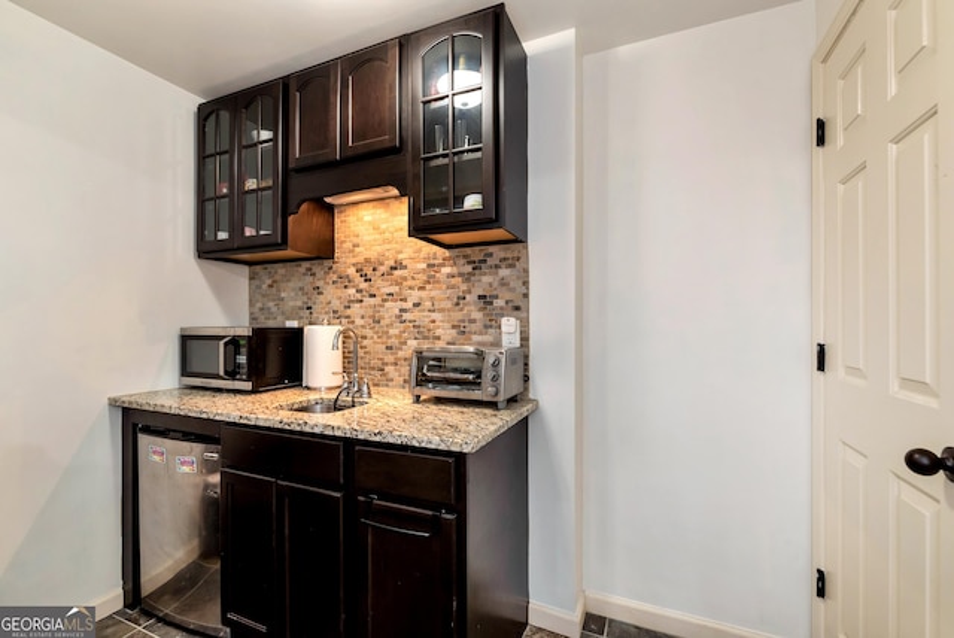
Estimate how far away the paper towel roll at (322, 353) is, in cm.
221.7
